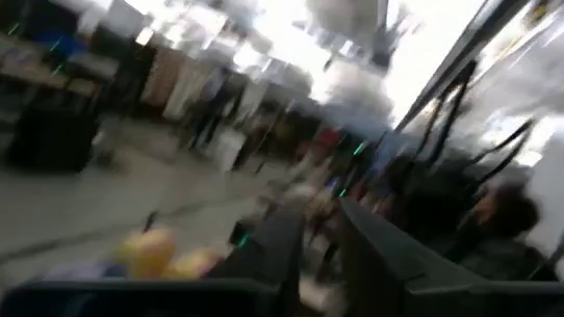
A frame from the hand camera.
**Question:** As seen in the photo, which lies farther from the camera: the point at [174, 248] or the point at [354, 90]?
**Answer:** The point at [354, 90].

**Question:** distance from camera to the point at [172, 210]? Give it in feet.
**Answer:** 11.0 feet.

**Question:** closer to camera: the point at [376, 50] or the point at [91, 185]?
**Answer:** The point at [91, 185].

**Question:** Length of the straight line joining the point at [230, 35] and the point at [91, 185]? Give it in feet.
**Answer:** 10.0 feet.

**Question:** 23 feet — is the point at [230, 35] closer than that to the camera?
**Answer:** Yes.

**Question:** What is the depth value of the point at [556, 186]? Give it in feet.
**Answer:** 13.8 feet.

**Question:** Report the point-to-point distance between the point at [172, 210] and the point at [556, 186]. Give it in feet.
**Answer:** 15.5 feet.

